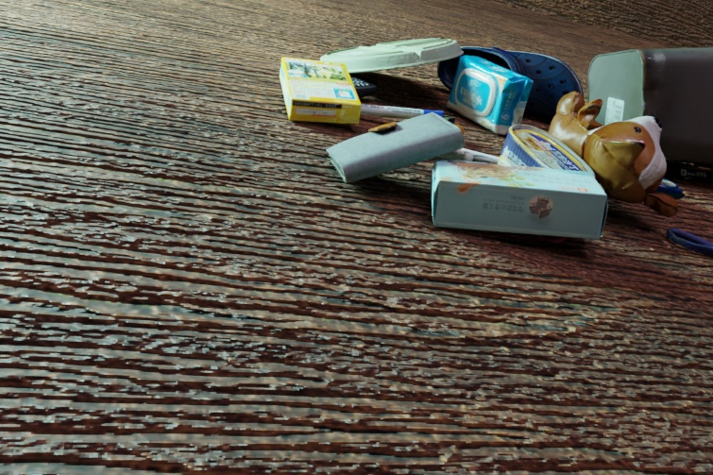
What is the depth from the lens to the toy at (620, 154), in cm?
106.8
